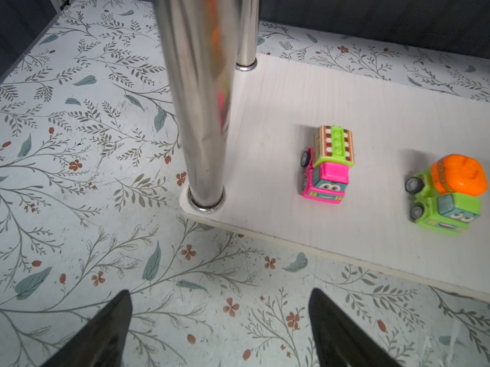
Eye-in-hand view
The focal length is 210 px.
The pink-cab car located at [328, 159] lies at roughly 149mm from the camera.
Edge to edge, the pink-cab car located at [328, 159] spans 38mm.
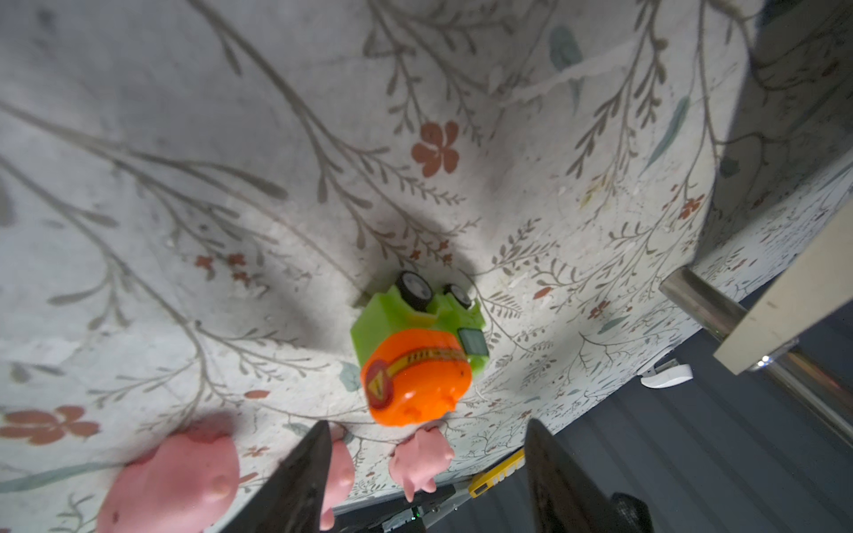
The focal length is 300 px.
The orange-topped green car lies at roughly 79mm from the camera.
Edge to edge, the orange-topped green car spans 43mm.
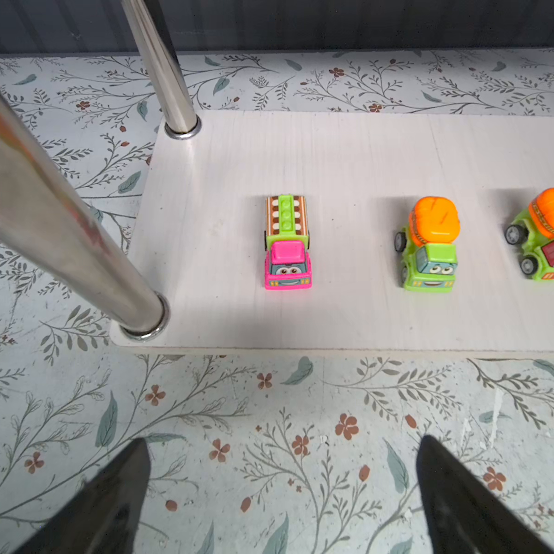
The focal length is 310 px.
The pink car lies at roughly 184mm from the camera.
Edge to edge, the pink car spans 27mm.
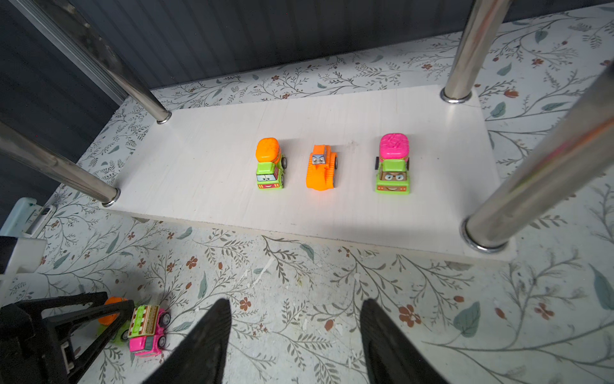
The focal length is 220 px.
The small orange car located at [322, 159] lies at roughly 217mm from the camera.
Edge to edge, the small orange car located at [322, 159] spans 27mm.
